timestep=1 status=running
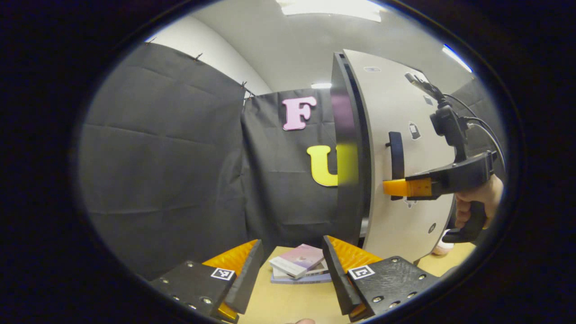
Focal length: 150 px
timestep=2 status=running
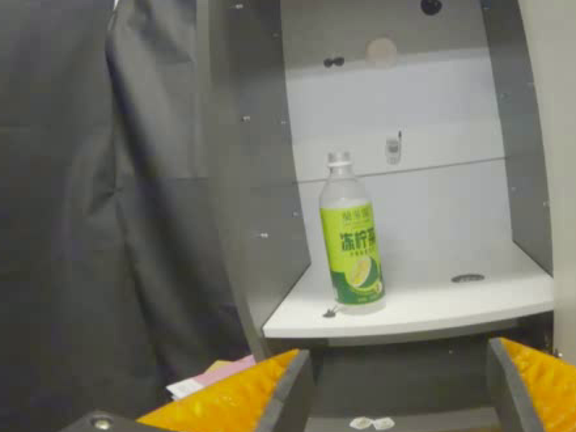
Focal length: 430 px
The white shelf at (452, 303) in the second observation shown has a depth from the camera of 29 cm.
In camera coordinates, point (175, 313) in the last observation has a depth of 65 cm.
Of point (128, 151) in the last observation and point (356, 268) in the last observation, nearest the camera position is point (356, 268) in the last observation.
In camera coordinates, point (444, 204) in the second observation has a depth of 41 cm.
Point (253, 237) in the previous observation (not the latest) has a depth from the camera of 58 cm.
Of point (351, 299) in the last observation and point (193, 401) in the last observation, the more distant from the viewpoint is point (351, 299) in the last observation.
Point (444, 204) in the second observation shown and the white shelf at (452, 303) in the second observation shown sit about 15 cm from each other.
